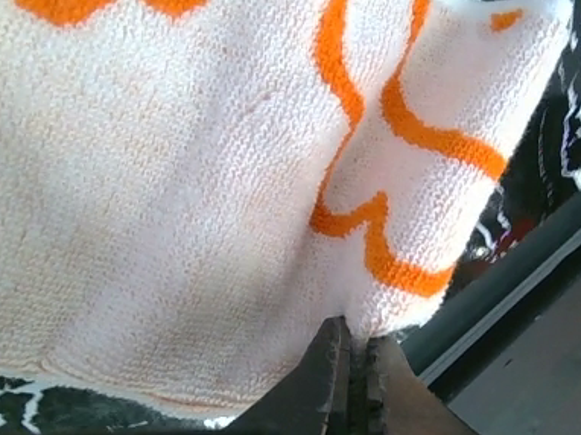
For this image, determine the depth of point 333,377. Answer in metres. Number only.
0.100
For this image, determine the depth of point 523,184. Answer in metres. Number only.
0.229
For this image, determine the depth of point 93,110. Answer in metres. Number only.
0.126
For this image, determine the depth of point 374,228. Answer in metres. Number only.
0.139
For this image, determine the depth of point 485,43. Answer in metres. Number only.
0.146
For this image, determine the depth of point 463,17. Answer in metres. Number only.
0.154
